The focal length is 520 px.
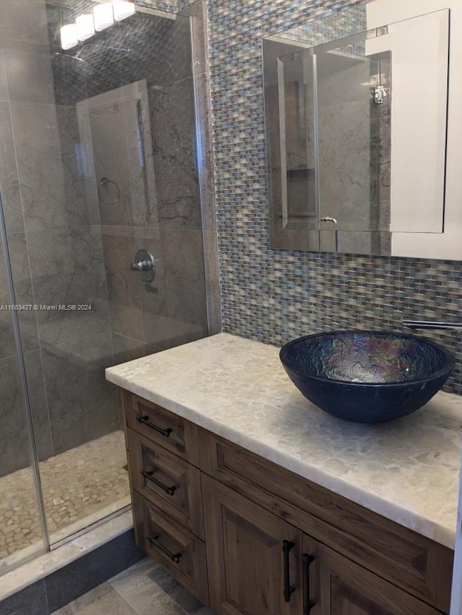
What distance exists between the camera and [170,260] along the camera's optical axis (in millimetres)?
2211

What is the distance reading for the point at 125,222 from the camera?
2.23 meters

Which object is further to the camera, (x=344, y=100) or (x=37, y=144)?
(x=37, y=144)

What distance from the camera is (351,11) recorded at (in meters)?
1.50

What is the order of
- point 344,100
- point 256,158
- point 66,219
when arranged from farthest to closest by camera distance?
point 66,219
point 256,158
point 344,100

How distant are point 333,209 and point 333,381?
0.70 metres

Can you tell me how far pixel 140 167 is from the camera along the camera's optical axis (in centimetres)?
217

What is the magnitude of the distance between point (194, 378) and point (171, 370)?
0.12 metres

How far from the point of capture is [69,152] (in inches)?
85.6

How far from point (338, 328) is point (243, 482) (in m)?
0.64

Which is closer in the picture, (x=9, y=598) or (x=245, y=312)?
(x=9, y=598)

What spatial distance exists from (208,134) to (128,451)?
1.25 metres

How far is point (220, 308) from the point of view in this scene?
2.19 metres

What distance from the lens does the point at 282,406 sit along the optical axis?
1423 millimetres

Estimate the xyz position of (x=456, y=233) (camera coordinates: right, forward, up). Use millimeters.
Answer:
(599, 1375, 197)

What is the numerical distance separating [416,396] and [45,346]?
1655mm

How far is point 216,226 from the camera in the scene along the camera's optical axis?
7.01 ft

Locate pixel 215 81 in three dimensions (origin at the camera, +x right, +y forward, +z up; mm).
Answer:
(-60, 1996, 872)

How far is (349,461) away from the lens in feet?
3.71

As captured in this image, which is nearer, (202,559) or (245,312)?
(202,559)

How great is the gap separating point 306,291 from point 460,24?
0.89 meters

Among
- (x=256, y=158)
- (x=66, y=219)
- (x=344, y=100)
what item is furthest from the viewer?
(x=66, y=219)

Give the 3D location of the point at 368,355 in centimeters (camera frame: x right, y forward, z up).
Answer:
(40, 149, -14)
